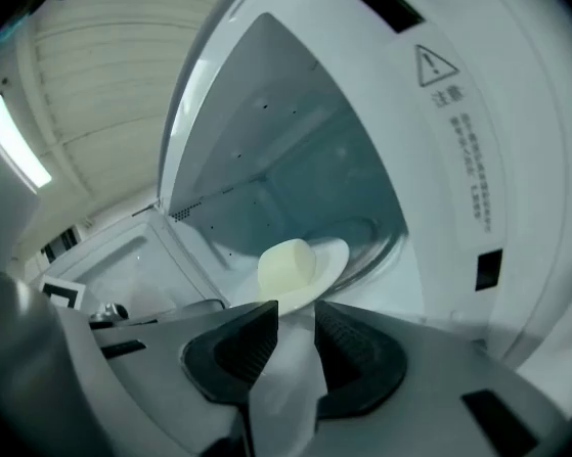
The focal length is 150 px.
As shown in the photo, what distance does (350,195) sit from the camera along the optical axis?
0.289 meters

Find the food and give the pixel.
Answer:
(284, 268)

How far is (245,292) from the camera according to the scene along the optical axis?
9.30 inches

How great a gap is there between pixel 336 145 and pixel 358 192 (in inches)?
3.87

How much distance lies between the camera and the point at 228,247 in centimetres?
28.9

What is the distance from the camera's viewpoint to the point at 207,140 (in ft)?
0.394

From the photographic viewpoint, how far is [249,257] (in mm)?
311

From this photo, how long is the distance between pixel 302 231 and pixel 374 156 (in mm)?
235

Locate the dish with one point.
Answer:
[331,262]

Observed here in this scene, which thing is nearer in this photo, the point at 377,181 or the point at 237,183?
the point at 377,181

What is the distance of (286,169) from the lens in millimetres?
342

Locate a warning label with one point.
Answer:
[452,139]

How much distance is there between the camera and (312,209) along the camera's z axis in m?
0.355

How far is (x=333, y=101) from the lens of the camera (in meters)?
0.173

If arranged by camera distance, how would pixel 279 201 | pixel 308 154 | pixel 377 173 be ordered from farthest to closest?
1. pixel 279 201
2. pixel 308 154
3. pixel 377 173

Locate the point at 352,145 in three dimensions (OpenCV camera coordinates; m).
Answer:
(0.116, -0.146, 0.239)

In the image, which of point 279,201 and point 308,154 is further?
point 279,201

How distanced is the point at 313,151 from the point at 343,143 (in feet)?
0.200

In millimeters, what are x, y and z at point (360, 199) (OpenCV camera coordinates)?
(145, -56, 280)

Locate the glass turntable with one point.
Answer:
[381,239]

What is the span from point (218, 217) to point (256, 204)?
0.103m
